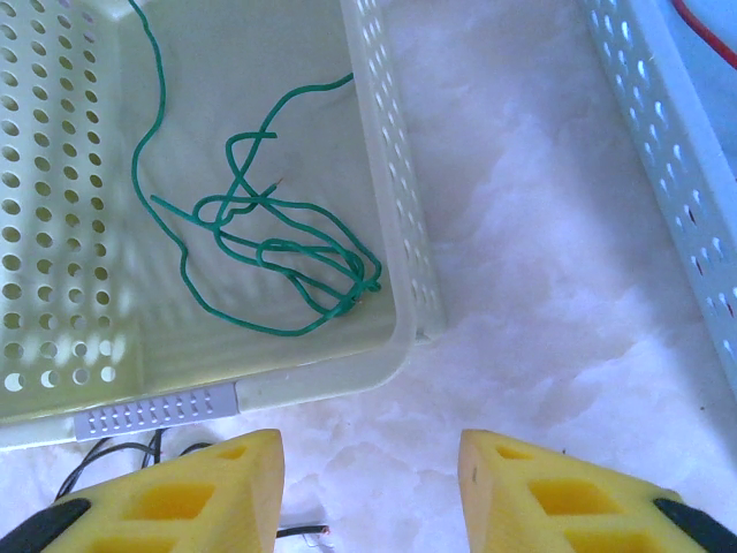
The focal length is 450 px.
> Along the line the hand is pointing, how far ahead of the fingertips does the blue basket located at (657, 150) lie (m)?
0.087
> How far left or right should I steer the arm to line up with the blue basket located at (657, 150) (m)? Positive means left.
-0.098
